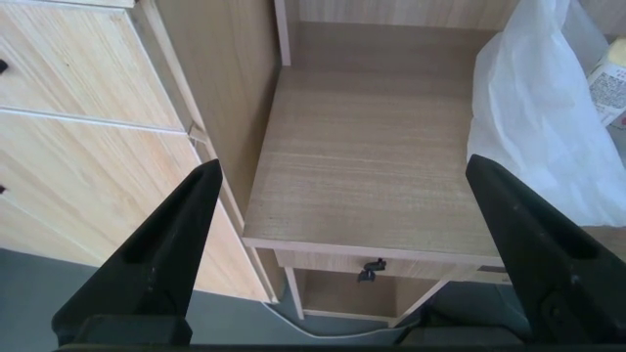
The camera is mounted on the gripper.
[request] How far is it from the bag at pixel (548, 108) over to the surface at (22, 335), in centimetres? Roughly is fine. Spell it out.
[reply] One hundred forty-seven centimetres
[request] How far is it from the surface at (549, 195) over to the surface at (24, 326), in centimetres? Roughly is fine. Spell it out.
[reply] One hundred forty-four centimetres
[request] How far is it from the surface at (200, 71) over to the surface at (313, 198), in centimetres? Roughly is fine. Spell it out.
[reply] Twenty centimetres
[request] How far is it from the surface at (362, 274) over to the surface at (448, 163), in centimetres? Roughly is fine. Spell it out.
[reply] Nineteen centimetres
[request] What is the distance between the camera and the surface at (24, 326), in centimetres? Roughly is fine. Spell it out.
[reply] One hundred three centimetres
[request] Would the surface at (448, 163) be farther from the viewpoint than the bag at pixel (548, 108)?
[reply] Yes
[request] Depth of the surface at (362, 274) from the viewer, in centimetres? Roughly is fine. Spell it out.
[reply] Forty-four centimetres
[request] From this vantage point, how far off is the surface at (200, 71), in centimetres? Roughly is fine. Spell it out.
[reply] Thirty-two centimetres
